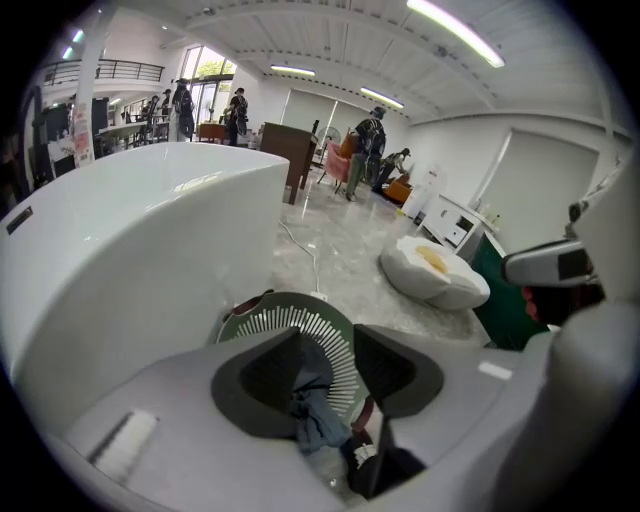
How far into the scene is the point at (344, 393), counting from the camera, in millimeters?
307 mm
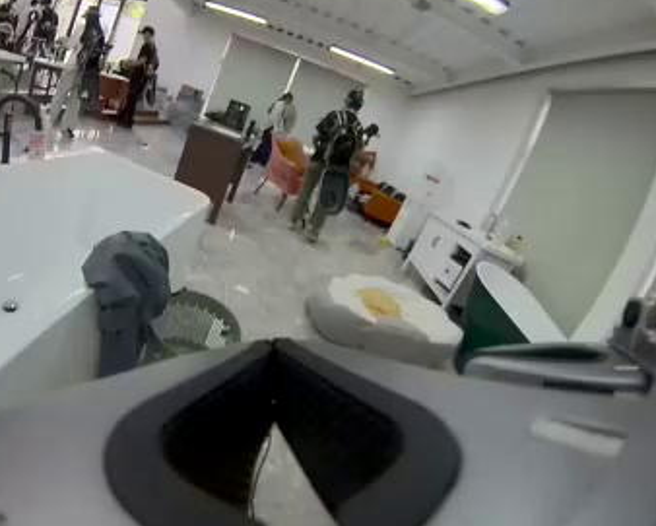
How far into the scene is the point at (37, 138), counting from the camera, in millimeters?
693 mm
